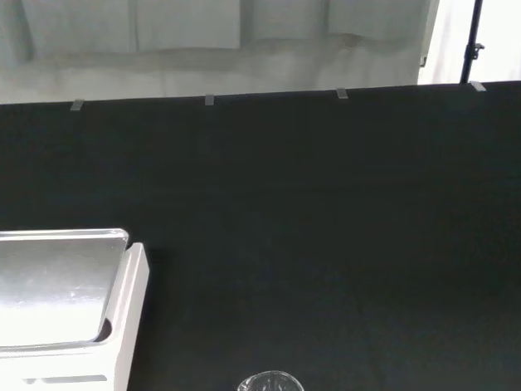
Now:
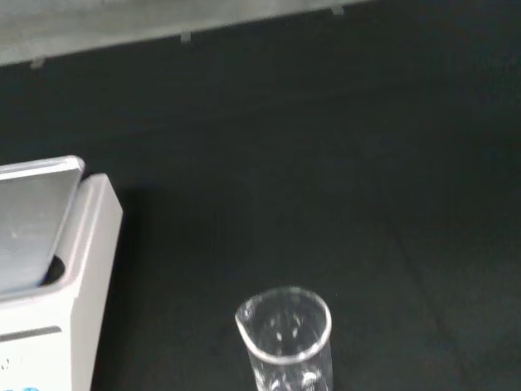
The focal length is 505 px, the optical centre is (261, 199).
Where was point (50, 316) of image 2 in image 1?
[98, 366]
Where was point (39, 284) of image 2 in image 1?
[93, 341]
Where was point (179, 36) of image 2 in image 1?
[204, 99]
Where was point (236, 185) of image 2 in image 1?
[242, 258]
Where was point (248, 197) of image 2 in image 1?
[251, 270]
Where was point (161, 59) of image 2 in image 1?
[186, 121]
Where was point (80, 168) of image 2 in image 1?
[125, 240]
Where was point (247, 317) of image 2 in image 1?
[246, 390]
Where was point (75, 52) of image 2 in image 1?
[111, 101]
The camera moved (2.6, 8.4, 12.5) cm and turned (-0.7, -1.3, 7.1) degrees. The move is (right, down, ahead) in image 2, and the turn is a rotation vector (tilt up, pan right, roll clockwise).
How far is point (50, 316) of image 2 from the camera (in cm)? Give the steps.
Same point in image 1: (98, 366)
Lens distortion: small
With the camera's turn undone = (98, 366) rotated by (0.7, 1.3, -7.1) degrees = (132, 376)
Disparity in x = 132 − 50 = 82 px
Pixels from centre = 132 − 261 = -129 px
Depth = (focal length × move right − pixels from centre × move ahead) ÷ disparity = (505 × 2.6 − (-129) × 12.5) ÷ 82 = (1313 − (-1612.5)) ÷ 82 = 2925.5 ÷ 82 = 35.7 cm
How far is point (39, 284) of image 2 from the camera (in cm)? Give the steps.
Same point in image 1: (93, 341)
Lens distortion: small
With the camera's turn undone = (93, 341) rotated by (0.7, 1.3, -7.1) degrees = (124, 352)
Disparity in x = 124 − 39 = 85 px
Pixels from centre = 124 − 261 = -137 px
Depth = (focal length × move right − pixels from centre × move ahead) ÷ disparity = (505 × 2.6 − (-137) × 12.5) ÷ 85 = (1313 − (-1712.5)) ÷ 85 = 3025.5 ÷ 85 = 35.6 cm
